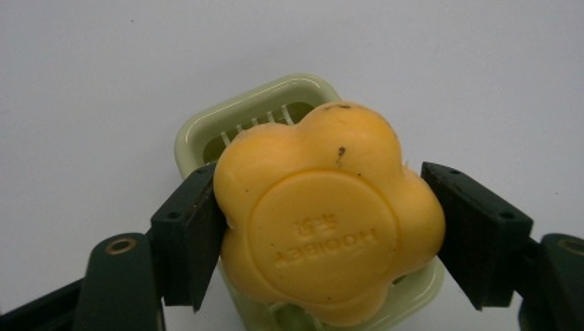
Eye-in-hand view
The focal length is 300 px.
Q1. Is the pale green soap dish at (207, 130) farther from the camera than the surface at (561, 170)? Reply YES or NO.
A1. NO.

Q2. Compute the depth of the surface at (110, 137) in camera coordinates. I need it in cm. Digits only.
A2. 17.5

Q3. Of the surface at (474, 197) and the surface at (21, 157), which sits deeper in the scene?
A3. surface at (21, 157)

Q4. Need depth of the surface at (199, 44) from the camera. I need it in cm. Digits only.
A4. 20.1

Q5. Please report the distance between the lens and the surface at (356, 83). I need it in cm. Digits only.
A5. 19.1

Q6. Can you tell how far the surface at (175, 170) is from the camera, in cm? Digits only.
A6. 16.8

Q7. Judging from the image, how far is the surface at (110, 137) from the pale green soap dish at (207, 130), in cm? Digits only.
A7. 7.2

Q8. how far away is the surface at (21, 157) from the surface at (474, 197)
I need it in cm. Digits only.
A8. 22.3

